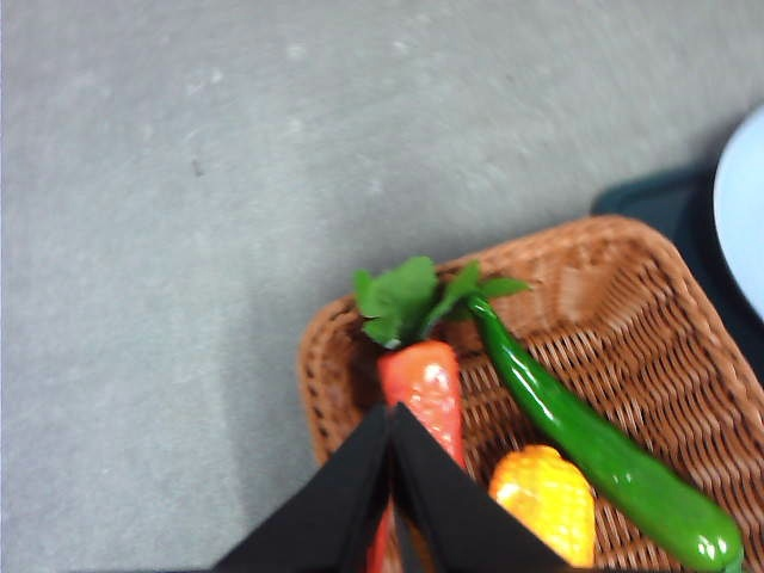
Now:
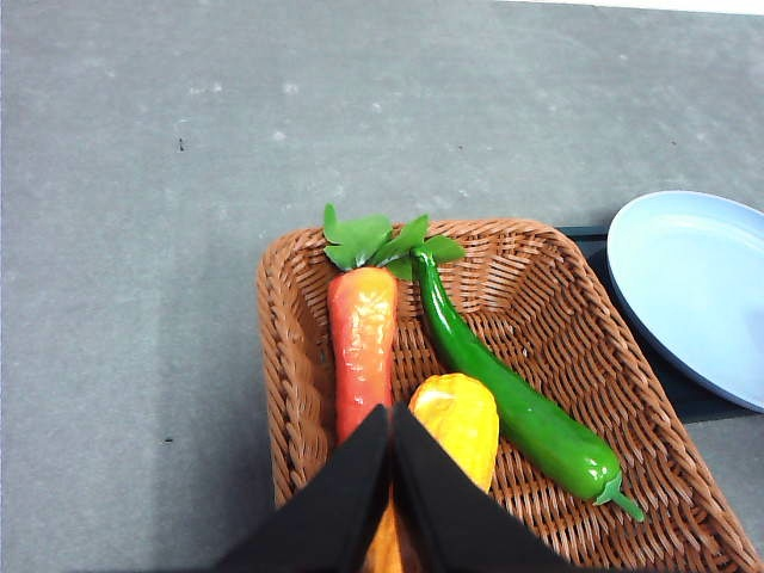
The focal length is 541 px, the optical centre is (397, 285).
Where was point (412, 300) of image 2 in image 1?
[477, 336]
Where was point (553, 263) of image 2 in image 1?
[643, 269]
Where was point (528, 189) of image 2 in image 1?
[603, 121]
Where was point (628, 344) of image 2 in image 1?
[747, 385]
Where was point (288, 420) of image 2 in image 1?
hidden
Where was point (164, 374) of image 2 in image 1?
[239, 459]
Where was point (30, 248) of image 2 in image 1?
[84, 339]
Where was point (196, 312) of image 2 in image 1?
[255, 380]
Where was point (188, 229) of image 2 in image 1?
[226, 279]
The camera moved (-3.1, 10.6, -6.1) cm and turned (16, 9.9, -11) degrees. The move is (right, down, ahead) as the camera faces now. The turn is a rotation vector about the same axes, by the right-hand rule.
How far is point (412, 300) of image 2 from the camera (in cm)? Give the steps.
In image 1: (477, 336)
Lens distortion: small
Corrected for the turn = (477, 336) rotated by (-16, -9.9, 11) degrees = (358, 501)
Disparity in y = 501 - 300 = 201 px
Pixels from centre = 501 - 285 = 216 px
Depth = (focal length × move down - pixels from centre × move ahead) / disparity = (541 × 10.6 - 216 × (-6.1)) / 201 = (5734.6 - (-1317.6)) / 201 = 7052.2 / 201 = 35.1 cm
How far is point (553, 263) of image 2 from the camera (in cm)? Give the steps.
In image 1: (643, 269)
Lens distortion: small
Corrected for the turn = (643, 269) rotated by (-16, -9.9, 11) degrees = (529, 457)
Disparity in y = 457 - 263 = 194 px
Pixels from centre = 457 - 285 = 172 px
Depth = (focal length × move down - pixels from centre × move ahead) / disparity = (541 × 10.6 - 172 × (-6.1)) / 194 = (5734.6 - (-1049.2)) / 194 = 6783.8 / 194 = 35.0 cm
